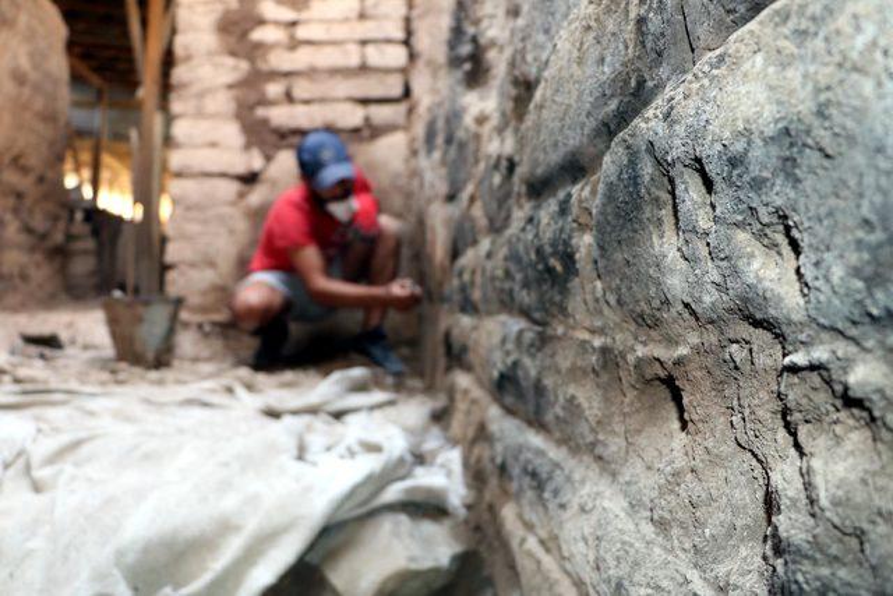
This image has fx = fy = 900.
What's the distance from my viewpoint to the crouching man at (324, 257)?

It's 342.2 centimetres away.

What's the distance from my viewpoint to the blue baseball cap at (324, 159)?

It's 323.8 centimetres away.

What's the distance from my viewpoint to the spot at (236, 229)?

It's 369.2 centimetres away.

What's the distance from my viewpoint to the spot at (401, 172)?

It's 364.7 centimetres away.

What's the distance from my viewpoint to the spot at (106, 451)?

It's 210.5 centimetres away.

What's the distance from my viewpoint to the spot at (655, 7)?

It's 147.6 centimetres away.

